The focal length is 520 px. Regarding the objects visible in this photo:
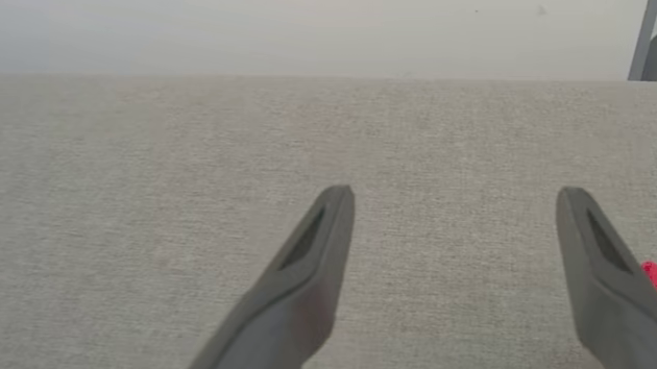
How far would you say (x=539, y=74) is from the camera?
0.532 metres

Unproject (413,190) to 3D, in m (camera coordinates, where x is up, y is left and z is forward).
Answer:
(-0.004, -0.047, 0.283)

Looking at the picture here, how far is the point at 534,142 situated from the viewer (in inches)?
11.62

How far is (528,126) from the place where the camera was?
30.6 cm

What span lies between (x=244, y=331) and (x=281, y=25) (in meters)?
0.527

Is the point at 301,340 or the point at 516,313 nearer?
the point at 301,340

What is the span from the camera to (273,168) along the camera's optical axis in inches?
12.40

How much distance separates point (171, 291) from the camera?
0.269m

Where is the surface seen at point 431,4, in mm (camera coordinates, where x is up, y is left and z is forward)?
(183, -103, 503)

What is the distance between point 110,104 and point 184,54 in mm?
259

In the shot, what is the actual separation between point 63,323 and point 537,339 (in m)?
0.211

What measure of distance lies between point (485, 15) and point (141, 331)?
1.350ft

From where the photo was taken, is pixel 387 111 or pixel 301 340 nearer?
pixel 301 340

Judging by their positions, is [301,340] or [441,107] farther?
[441,107]

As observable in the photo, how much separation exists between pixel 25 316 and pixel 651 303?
0.914 feet

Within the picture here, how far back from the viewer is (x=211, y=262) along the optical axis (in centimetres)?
27.6

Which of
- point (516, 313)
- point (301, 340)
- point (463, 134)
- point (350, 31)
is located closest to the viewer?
point (301, 340)

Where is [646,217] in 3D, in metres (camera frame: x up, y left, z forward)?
(-0.020, -0.163, 0.244)

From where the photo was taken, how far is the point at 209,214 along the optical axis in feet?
0.977

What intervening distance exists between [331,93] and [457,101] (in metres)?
0.089

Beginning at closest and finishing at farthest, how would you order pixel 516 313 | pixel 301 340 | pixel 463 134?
1. pixel 301 340
2. pixel 516 313
3. pixel 463 134

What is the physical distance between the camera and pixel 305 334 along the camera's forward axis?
3.44 inches

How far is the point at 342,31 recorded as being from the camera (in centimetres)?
55.6
